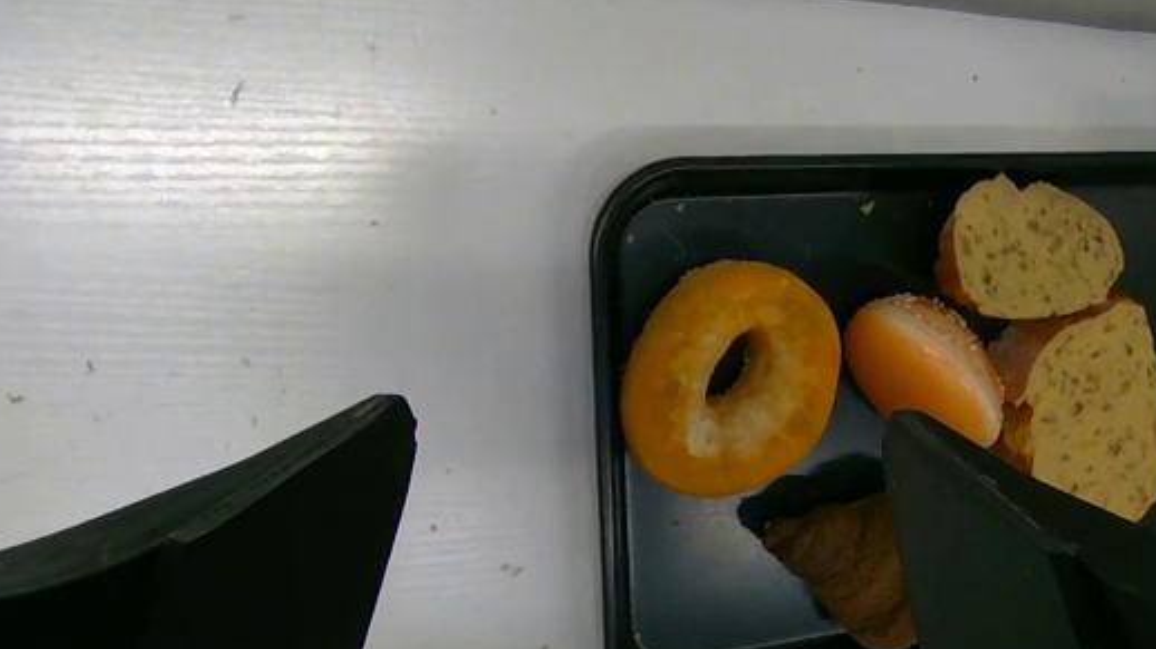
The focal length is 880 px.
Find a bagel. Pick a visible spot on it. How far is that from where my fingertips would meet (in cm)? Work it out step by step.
Where the fingertips would meet: at (642, 420), depth ≈ 14.9 cm
Bagel: at (706, 447), depth ≈ 34.2 cm
Ahead = object depth − fingertip depth = 34.2 − 14.9 = 19.3 cm
Right of the fingertips ≈ 1.7 cm
Down from the fingertips ≈ 3.2 cm
Total distance = √(ahead² + right² + down²) = √(19.3² + 1.7² + 3.2²) = 19.6 cm
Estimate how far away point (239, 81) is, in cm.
30.9
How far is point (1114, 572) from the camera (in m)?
0.08
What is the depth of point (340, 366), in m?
0.33
